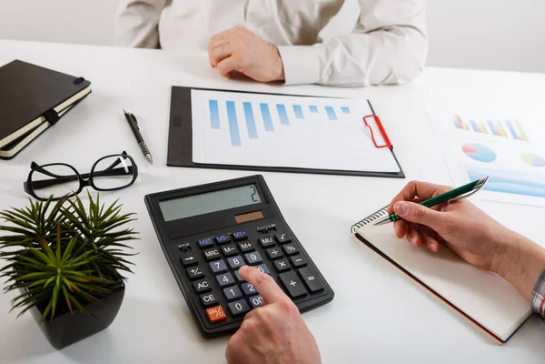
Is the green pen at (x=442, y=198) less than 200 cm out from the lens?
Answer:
yes
